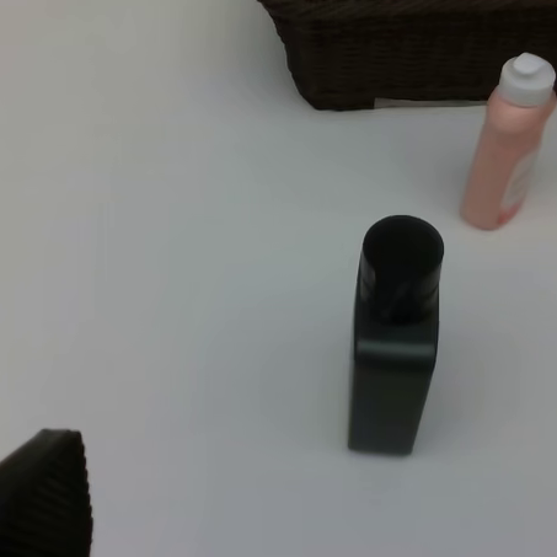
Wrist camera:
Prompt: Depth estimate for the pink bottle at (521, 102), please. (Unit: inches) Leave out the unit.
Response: 15.0

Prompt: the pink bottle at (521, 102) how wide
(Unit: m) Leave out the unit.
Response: 0.033

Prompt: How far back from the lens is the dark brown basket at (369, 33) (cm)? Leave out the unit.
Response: 47.0

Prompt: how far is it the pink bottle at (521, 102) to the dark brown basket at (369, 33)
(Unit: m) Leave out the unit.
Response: 0.129

